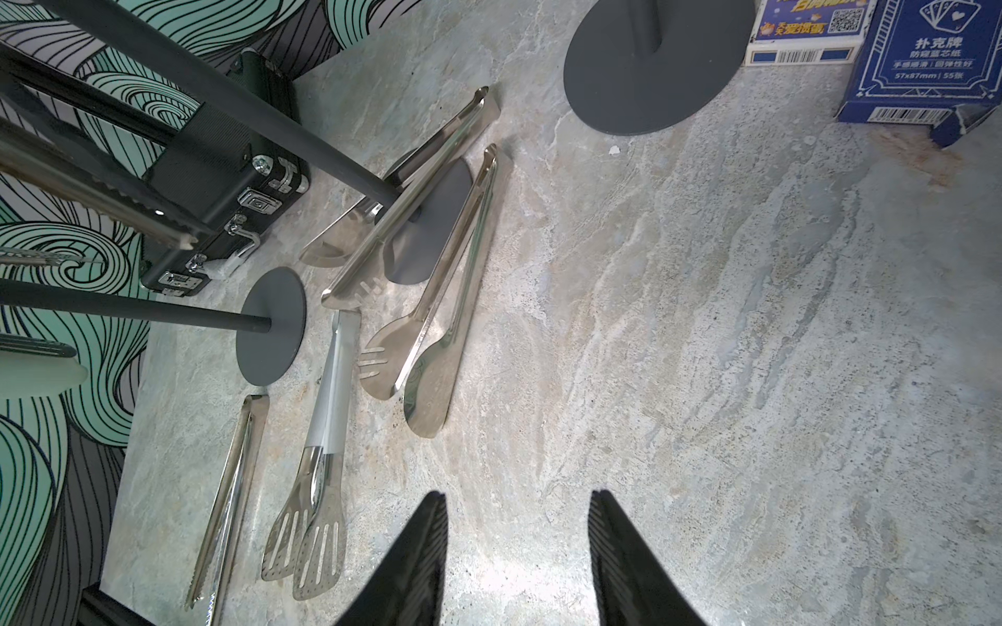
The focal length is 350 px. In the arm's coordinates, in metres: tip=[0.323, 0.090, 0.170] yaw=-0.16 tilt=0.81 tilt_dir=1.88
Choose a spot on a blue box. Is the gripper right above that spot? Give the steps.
Blue box: at (927, 74)
Spot straight below the gripper: (616, 444)
Error right in the picture ~ 0.183 m
Error up in the picture ~ 0.192 m
Picture right, in the arm's axes = (cos(yaw), sin(yaw)) = (cos(-0.16), sin(-0.16)) = (0.987, -0.159)
Picture up, in the arm's axes = (-sin(yaw), cos(yaw)) = (0.159, 0.987)
Move = error right * picture right + error up * picture up = 0.183 * (0.987, -0.159) + 0.192 * (0.159, 0.987) = (0.211, 0.160) m
Target = tip + move = (0.323, 0.090) + (0.211, 0.160) = (0.534, 0.250) m
Length of the move = sqrt(0.211**2 + 0.160**2) = 0.265 m
Lined up (within 0.02 m)? 0.265 >= 0.02, so no
